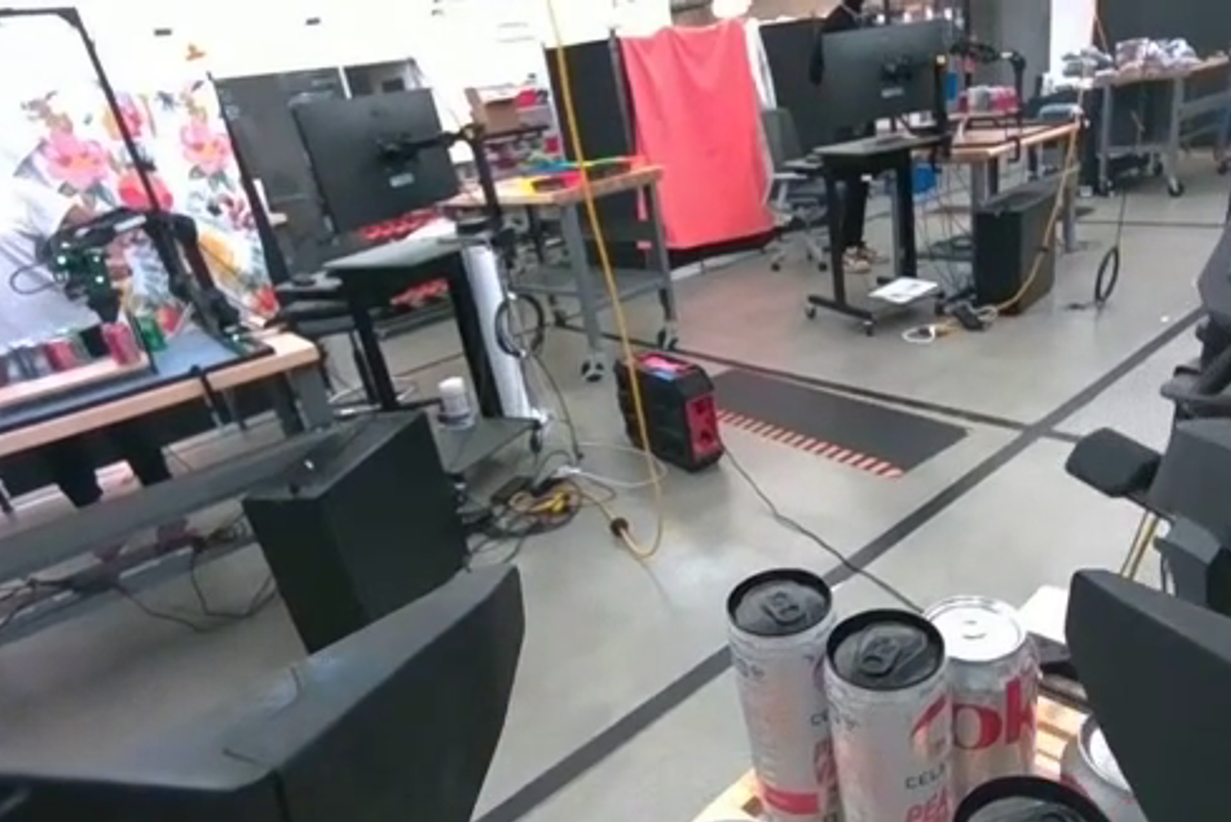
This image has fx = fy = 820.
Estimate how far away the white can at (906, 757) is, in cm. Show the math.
Actual span ≈ 4.9 cm
Opposite edges: (839, 764), (947, 753)
Span in pixels = sqrt((947 - 839)^2 + (764 - 753)^2) = 109 px
Depth = focal length * actual span / span in pixels = 820 * 4.9 / 109 = 36.9 cm
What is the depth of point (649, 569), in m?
2.655
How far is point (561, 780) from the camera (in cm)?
188.1
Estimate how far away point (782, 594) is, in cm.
42.2
